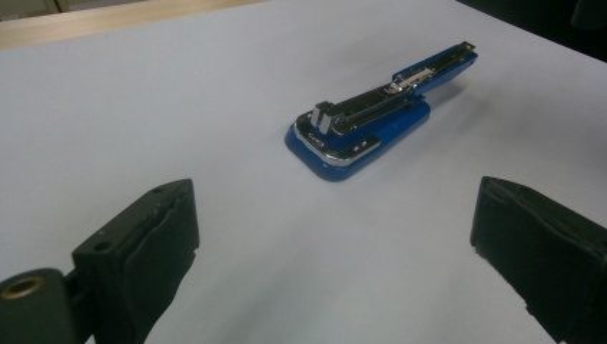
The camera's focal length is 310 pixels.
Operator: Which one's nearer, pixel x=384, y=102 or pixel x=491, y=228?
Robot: pixel x=491, y=228
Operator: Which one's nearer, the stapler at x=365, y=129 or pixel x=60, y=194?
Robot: pixel x=60, y=194
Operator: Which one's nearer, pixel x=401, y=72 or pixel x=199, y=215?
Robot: pixel x=199, y=215
